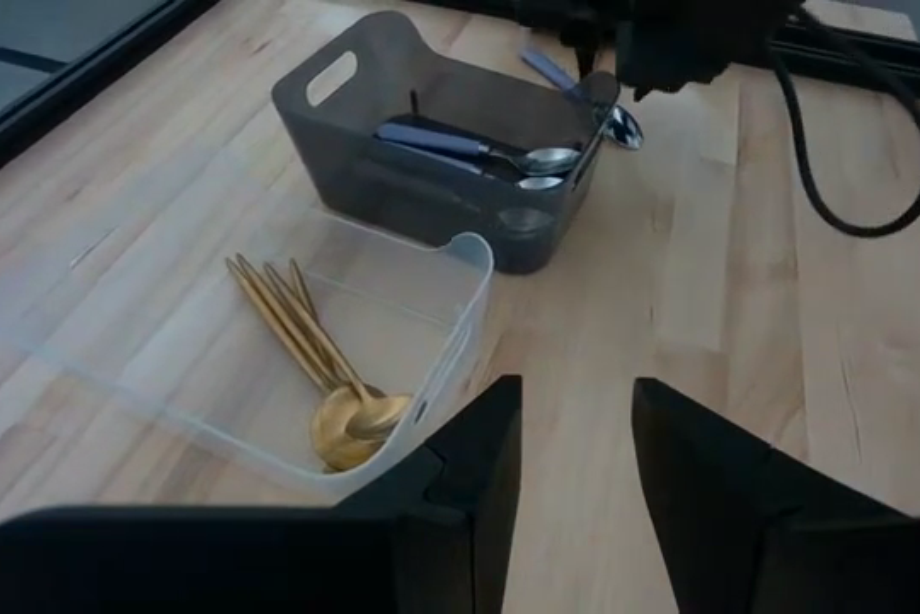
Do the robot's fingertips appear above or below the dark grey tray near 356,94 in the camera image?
below
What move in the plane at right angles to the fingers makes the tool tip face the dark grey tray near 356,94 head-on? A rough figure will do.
6 inches to the left, 3 inches up
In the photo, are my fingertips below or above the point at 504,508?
above
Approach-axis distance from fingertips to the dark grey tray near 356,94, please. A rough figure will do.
14 inches
